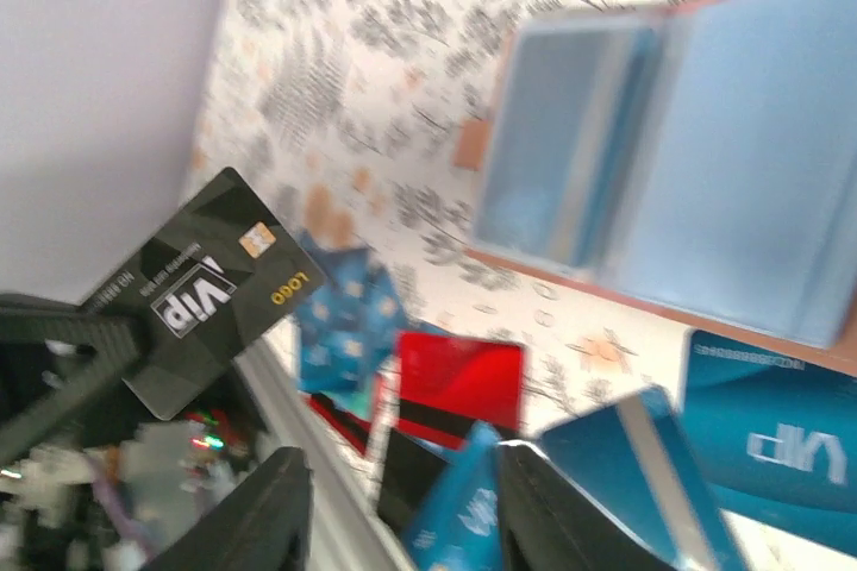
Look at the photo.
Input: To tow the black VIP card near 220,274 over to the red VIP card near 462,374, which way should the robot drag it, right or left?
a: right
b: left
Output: a
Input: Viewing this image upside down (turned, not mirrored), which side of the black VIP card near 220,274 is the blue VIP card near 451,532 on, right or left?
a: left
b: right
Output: a
